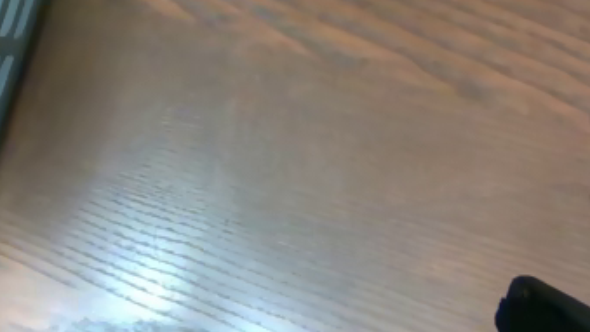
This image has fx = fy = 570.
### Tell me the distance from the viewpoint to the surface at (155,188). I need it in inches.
~13.8 inches.

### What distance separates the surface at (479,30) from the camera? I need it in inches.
~13.7 inches.

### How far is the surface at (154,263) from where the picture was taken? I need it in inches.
~14.0 inches.

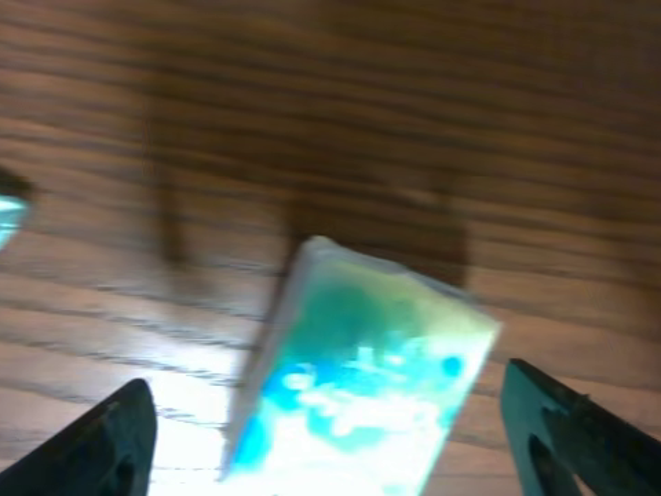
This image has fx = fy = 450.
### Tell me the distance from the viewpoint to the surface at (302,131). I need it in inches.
~4.9 inches.

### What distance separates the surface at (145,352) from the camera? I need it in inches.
~5.0 inches.

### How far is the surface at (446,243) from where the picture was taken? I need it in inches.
~5.3 inches.

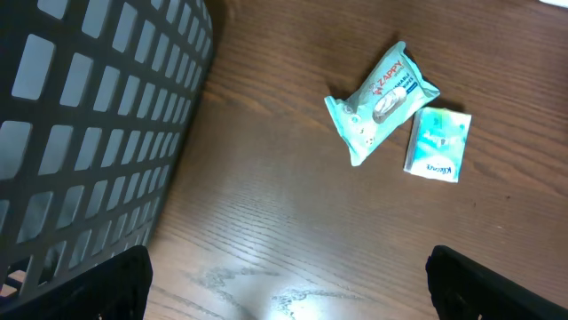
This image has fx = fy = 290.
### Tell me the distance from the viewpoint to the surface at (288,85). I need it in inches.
~13.5 inches.

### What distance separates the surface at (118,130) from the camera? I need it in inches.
~7.5 inches.

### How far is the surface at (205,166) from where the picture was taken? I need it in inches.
~13.9 inches.

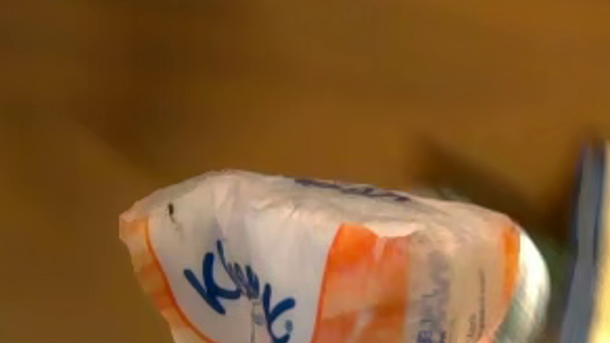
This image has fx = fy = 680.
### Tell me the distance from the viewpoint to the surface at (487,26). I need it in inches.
~9.8 inches.

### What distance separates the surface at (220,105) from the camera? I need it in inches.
~7.6 inches.

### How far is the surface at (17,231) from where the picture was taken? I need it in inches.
~6.5 inches.

